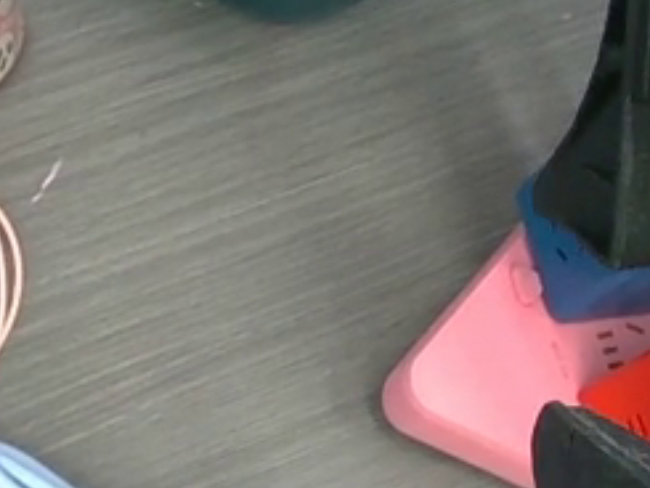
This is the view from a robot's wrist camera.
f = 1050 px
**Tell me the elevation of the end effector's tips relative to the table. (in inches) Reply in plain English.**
The tips are 10.6 inches up.

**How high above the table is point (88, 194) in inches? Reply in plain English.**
It's 0.0 inches up.

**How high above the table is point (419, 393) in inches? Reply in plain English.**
Its height is 1.9 inches.

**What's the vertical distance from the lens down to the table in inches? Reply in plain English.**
The camera is at 16.4 inches.

